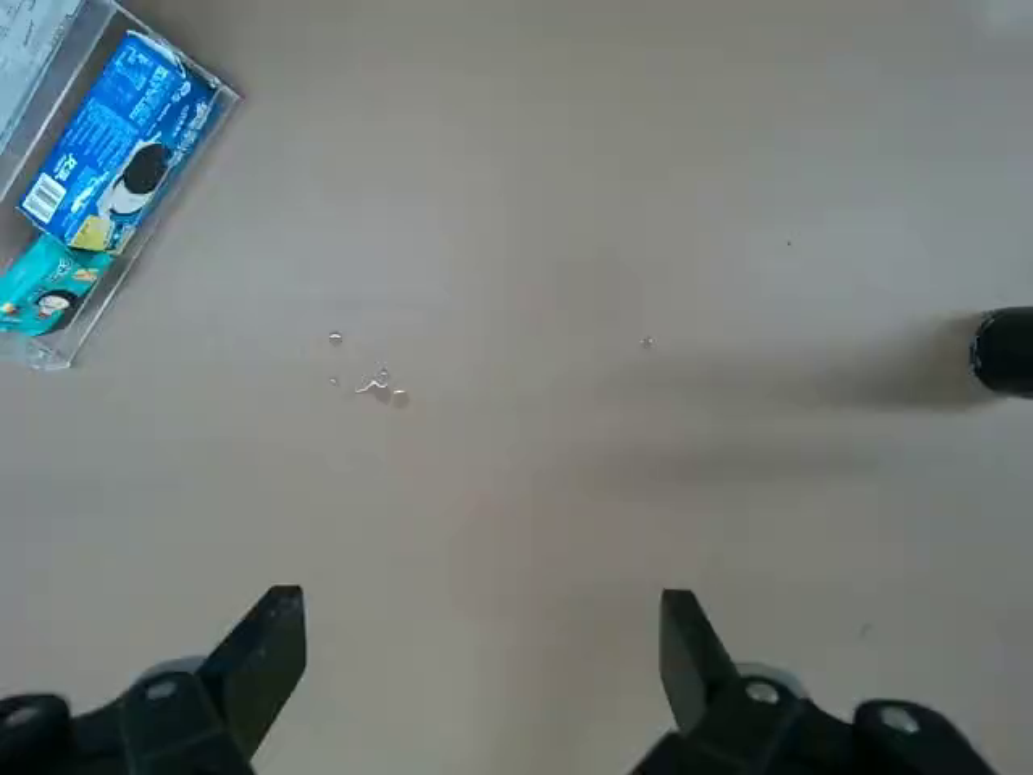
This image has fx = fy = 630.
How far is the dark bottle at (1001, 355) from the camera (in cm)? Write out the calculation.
True span ≈ 7.9 cm
Edge pixels: (1001, 309), (1001, 393)
Span in the image = 393 − 309 = 84 px
Depth = focal length × true span ÷ span in the image = 630 × 7.9 ÷ 84 = 59.2 cm
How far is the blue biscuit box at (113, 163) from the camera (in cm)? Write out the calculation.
True span ≈ 18.1 cm
Edge pixels: (63, 243), (180, 59)
Span in the image = √((180 − 63)² + (243 − 59)²) = 218 px
Depth = focal length × true span ÷ span in the image = 630 × 18.1 ÷ 218 = 52.3 cm
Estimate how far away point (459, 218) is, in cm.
58.4
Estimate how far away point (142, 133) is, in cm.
51.4
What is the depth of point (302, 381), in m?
0.604
